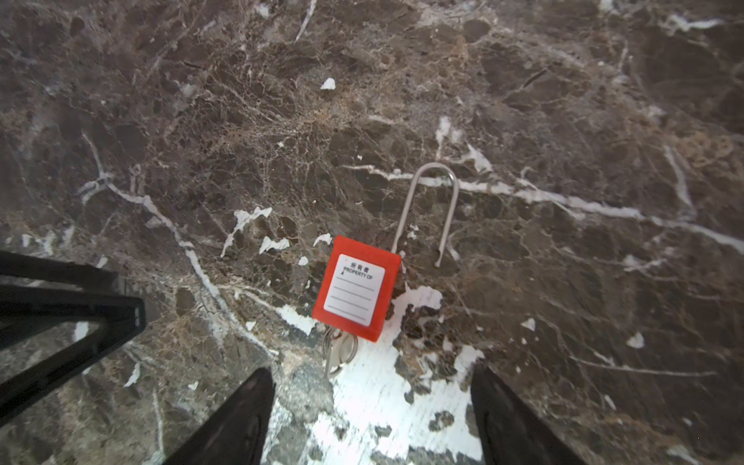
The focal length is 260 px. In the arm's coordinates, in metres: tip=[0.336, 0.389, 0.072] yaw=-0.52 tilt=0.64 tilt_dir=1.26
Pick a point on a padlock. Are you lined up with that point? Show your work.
Padlock: pixel (355, 294)
Where the gripper would land, going straight down: (383, 340)
Error right in the picture ≈ -0.013 m
Error up in the picture ≈ 0.026 m
Picture right, in the arm's axes = (cos(yaw), sin(yaw)) = (cos(-0.52), sin(-0.52)) = (0.868, -0.497)
Picture up, in the arm's axes = (-sin(yaw), cos(yaw)) = (0.497, 0.868)
Move = error right × picture right + error up × picture up = -0.013 × (0.868, -0.497) + 0.026 × (0.497, 0.868) = (0.002, 0.029) m
Goal = tip + move = (0.336, 0.389) + (0.002, 0.029) = (0.338, 0.418) m
Distance to move = √(0.002² + 0.029²) = 0.029 m
Lined up (within 0.02 m)? 0.029 ≥ 0.02, so no
